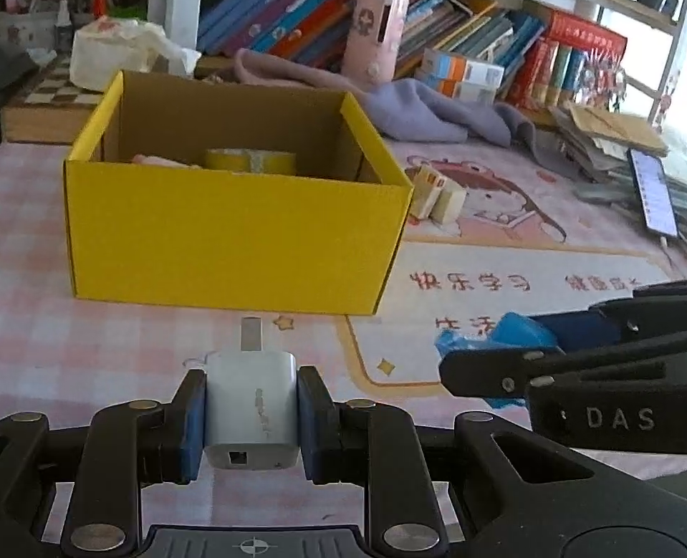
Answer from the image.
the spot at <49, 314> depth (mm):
349
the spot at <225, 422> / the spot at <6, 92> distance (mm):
748
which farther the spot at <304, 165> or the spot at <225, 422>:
spot at <304, 165>
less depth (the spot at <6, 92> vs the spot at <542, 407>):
spot at <542, 407>
